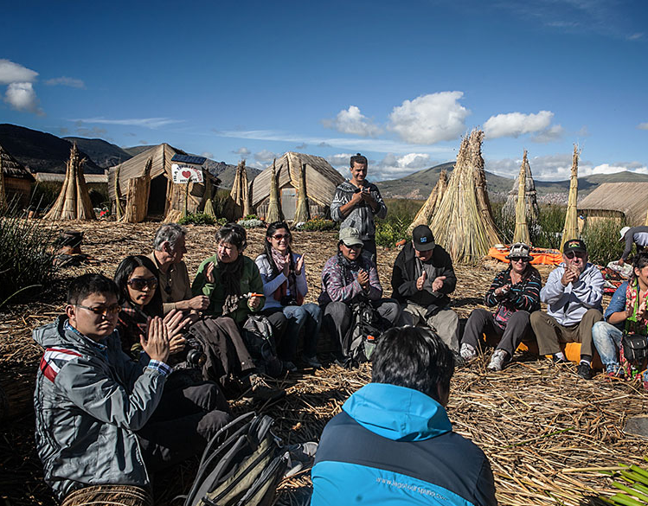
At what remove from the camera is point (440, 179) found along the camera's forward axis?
1288 centimetres

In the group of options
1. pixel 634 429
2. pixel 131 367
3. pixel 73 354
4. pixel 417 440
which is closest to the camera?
pixel 417 440

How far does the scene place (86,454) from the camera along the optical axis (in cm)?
216

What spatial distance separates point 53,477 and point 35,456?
0.80 metres

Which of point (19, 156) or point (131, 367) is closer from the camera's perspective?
point (131, 367)

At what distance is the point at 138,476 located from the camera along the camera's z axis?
2200 millimetres

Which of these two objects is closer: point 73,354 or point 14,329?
point 73,354

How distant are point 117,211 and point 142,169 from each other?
12.9ft

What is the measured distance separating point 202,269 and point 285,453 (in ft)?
7.22

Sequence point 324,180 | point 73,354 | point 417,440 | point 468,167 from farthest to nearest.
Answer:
point 324,180, point 468,167, point 73,354, point 417,440

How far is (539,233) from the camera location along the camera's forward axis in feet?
36.5

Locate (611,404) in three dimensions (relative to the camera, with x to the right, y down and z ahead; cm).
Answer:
(224, 118, 374)

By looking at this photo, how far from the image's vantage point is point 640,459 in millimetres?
3013

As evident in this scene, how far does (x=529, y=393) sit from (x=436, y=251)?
1918 millimetres

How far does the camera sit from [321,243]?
11.0 metres

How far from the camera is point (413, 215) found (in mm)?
15088

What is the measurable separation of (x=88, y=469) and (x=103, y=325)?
0.64 metres

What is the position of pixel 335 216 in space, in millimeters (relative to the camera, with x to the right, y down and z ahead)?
(142, -456, 6027)

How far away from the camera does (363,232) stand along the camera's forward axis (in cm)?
589

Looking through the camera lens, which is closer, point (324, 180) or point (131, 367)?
point (131, 367)

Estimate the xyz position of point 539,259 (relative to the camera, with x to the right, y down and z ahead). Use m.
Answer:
(4.29, 0.12, 9.54)

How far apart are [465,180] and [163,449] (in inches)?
349

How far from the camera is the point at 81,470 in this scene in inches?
84.2
